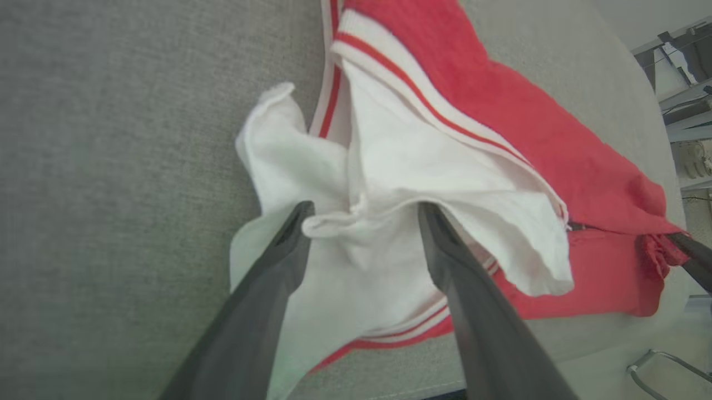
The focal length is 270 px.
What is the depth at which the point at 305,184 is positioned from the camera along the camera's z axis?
0.357 feet

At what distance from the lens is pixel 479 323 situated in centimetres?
6.3

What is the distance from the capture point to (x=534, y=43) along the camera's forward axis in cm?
22.4

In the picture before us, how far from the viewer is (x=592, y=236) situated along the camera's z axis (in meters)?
0.232

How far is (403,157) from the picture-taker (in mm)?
116

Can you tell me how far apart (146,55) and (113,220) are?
0.200 feet

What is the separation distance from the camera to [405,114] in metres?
0.122

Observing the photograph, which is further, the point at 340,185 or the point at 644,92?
the point at 644,92

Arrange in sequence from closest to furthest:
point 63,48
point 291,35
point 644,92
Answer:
point 63,48 < point 291,35 < point 644,92

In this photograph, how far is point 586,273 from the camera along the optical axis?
224 millimetres

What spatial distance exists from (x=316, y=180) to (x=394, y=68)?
58mm

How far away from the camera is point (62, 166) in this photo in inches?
3.33

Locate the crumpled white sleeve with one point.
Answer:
[389, 183]

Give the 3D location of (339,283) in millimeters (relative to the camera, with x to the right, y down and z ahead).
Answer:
(-7, 38, 108)

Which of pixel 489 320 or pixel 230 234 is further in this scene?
pixel 230 234

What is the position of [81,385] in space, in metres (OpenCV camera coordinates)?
(-0.092, 0.066, 0.084)

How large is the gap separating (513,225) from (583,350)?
0.756 feet

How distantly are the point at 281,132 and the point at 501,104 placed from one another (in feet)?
0.466
